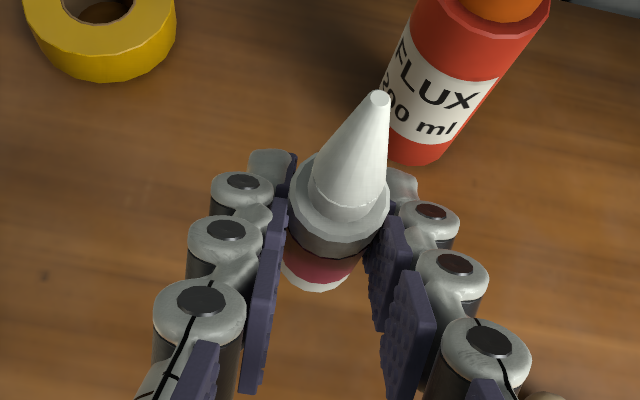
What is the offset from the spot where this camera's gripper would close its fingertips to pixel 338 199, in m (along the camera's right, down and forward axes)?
(0.001, -0.007, -0.033)

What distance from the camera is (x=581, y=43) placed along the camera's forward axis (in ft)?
1.272

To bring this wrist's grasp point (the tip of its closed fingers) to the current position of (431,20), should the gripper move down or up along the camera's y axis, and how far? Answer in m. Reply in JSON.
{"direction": "up", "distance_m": 0.081}

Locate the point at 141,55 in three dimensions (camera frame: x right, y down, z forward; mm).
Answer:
(-99, -80, 314)

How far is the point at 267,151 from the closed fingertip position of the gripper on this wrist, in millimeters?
27

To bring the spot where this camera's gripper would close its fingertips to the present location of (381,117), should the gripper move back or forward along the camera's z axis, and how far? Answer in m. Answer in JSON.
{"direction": "back", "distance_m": 0.053}

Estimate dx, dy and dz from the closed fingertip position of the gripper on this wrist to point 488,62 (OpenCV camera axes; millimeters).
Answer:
(69, -64, 89)

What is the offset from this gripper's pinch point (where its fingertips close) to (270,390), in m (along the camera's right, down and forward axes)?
(-0.026, 0.086, 0.126)

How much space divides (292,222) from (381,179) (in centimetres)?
2.9

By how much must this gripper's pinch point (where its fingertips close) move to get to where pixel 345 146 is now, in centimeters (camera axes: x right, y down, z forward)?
(0.2, -1.6, -4.5)

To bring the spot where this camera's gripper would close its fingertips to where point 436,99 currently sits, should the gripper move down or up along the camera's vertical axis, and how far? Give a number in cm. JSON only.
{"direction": "up", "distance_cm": 5.4}

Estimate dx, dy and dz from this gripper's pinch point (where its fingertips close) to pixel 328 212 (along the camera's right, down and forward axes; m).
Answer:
(0.000, -0.004, -0.026)

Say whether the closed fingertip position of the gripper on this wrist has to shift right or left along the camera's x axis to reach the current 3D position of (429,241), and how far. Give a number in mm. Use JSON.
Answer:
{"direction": "right", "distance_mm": 23}

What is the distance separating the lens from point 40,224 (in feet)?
0.948

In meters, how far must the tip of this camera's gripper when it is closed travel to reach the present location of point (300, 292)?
0.152

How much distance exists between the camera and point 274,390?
275 mm

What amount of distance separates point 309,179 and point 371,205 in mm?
15

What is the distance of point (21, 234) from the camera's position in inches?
11.25

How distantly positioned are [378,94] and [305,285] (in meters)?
0.084

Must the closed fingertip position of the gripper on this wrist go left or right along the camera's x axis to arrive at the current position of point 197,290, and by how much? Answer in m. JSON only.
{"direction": "left", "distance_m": 0.023}
